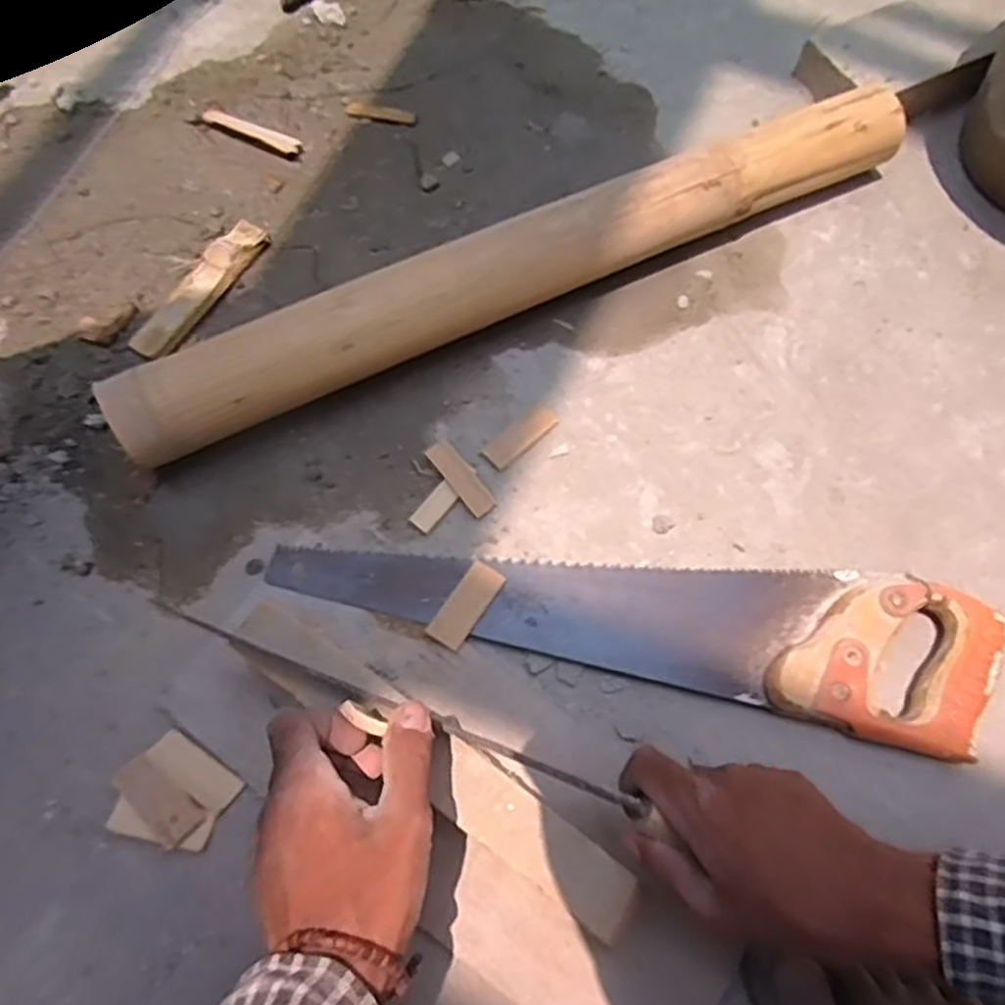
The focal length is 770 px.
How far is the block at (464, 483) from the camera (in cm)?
56.4
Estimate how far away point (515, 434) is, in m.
0.587
